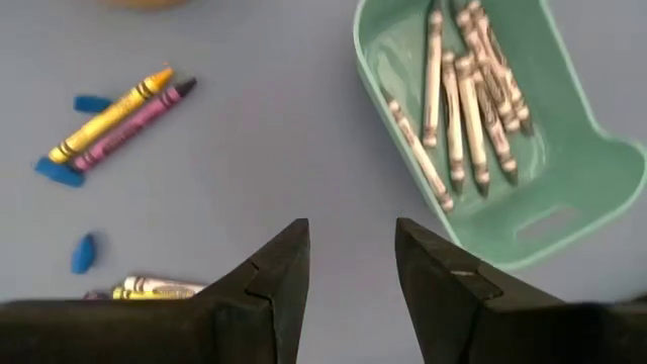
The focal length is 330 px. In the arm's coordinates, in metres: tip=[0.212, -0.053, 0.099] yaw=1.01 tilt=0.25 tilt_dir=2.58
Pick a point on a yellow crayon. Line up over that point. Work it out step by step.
Yellow crayon: pixel (73, 146)
Going straight down, the gripper lands at: (338, 191)
Gap right in the image ≈ -0.163 m
Gap up in the image ≈ 0.029 m
Image right, in the arm's axes = (cos(yaw), sin(yaw)) = (cos(1.01), sin(1.01)) = (0.532, 0.847)
Image up, in the arm's axes = (-sin(yaw), cos(yaw)) = (-0.847, 0.532)
Move = gap right × image right + gap up × image up = -0.163 × (0.532, 0.847) + 0.029 × (-0.847, 0.532) = (-0.111, -0.123) m
New position = tip + move = (0.212, -0.053) + (-0.111, -0.123) = (0.101, -0.176) m
Length of the move = √((-0.111)² + (-0.123)²) = 0.166 m
Already lined up (within 0.02 m)? 0.166 ≥ 0.02, so no
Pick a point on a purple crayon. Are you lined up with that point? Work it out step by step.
Purple crayon: pixel (172, 96)
Going straight down, the gripper lands at: (338, 191)
Gap right in the image ≈ -0.103 m
Gap up in the image ≈ 0.058 m
Image right, in the arm's axes = (cos(yaw), sin(yaw)) = (cos(1.01), sin(1.01)) = (0.532, 0.847)
Image up, in the arm's axes = (-sin(yaw), cos(yaw)) = (-0.847, 0.532)
Move = gap right × image right + gap up × image up = -0.103 × (0.532, 0.847) + 0.058 × (-0.847, 0.532) = (-0.104, -0.056) m
New position = tip + move = (0.212, -0.053) + (-0.104, -0.056) = (0.108, -0.109) m
Length of the move = √((-0.104)² + (-0.056)²) = 0.118 m
Lined up (within 0.02 m)? 0.118 ≥ 0.02, so no
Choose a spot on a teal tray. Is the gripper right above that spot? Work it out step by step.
Teal tray: pixel (580, 166)
Going straight down, the gripper lands at: (338, 191)
Gap right in the image ≈ 0.138 m
Gap up in the image ≈ 0.019 m
Image right, in the arm's axes = (cos(yaw), sin(yaw)) = (cos(1.01), sin(1.01)) = (0.532, 0.847)
Image up, in the arm's axes = (-sin(yaw), cos(yaw)) = (-0.847, 0.532)
Move = gap right × image right + gap up × image up = 0.138 × (0.532, 0.847) + 0.019 × (-0.847, 0.532) = (0.057, 0.127) m
New position = tip + move = (0.212, -0.053) + (0.057, 0.127) = (0.269, 0.074) m
Length of the move = √(0.057² + 0.127²) = 0.139 m
Lined up (within 0.02 m)? 0.139 ≥ 0.02, so no
